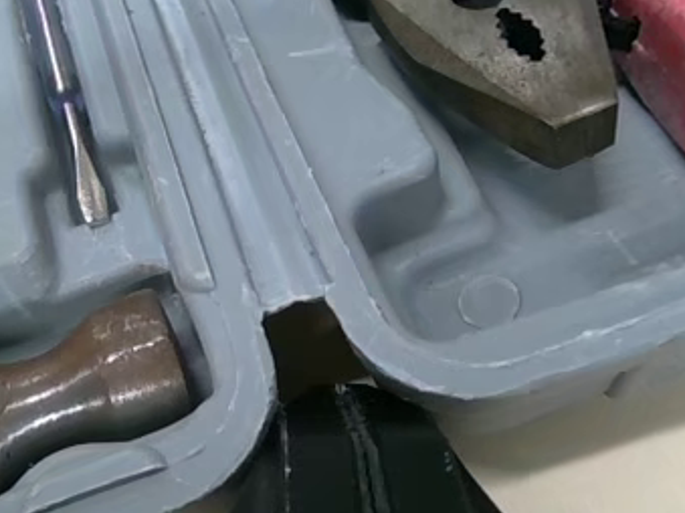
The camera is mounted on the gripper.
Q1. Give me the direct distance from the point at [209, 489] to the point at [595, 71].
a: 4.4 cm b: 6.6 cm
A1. b

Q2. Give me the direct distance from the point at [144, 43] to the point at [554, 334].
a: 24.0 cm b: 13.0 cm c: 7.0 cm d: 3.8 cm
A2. c

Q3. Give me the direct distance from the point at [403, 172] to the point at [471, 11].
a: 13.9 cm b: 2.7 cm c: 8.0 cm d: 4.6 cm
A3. b

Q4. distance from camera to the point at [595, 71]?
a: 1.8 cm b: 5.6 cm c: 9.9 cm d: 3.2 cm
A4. c

